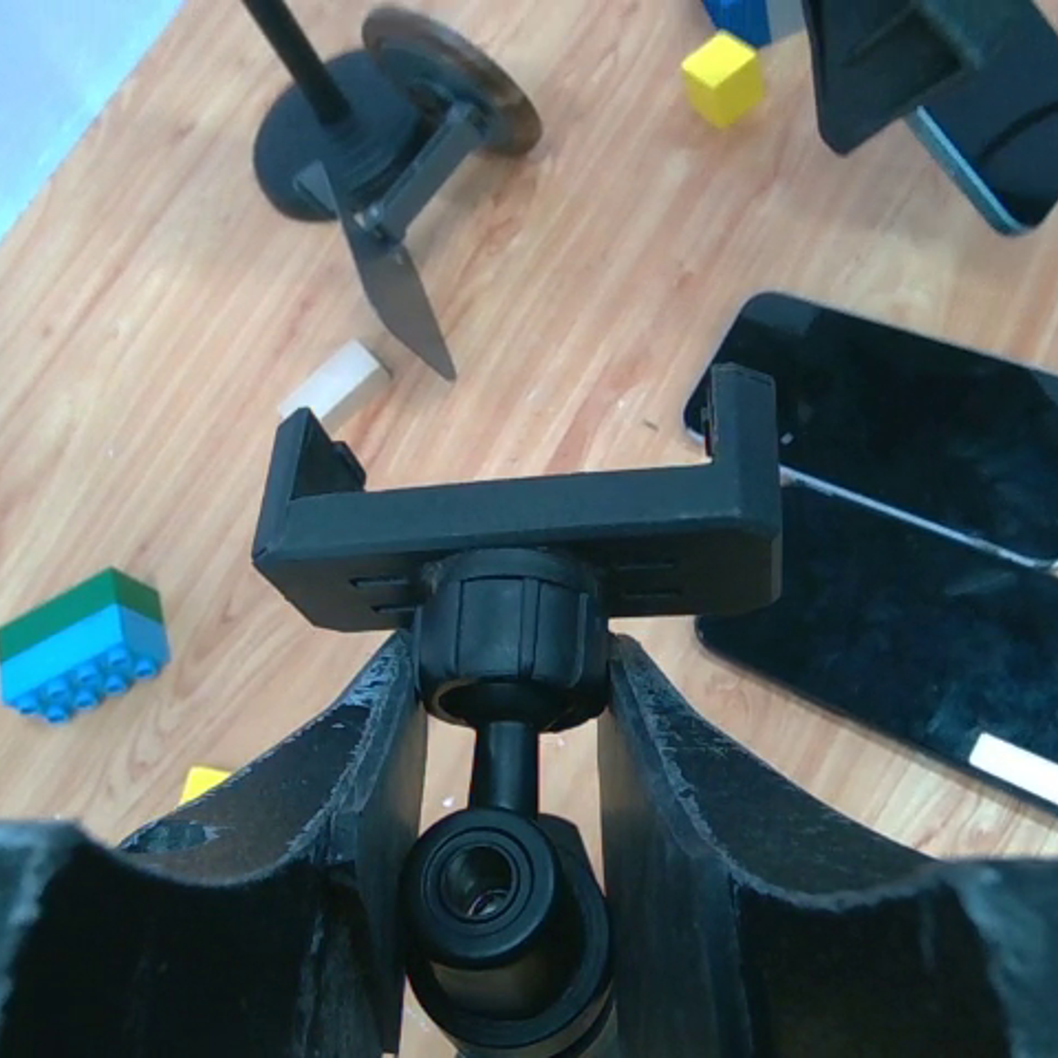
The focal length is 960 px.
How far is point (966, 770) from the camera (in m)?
0.293
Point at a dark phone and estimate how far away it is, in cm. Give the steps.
Location: (999, 666)
Endpoints: (909, 744), (993, 557)
Size in the image = √((993 − 909)² + (744 − 557)²) = 205 px
True size ≈ 6.8 cm
Depth = focal length × true size / size in the image = 960 × 6.8 / 205 = 31.8 cm
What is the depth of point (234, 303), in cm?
50.2
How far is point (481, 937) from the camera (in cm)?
10.6
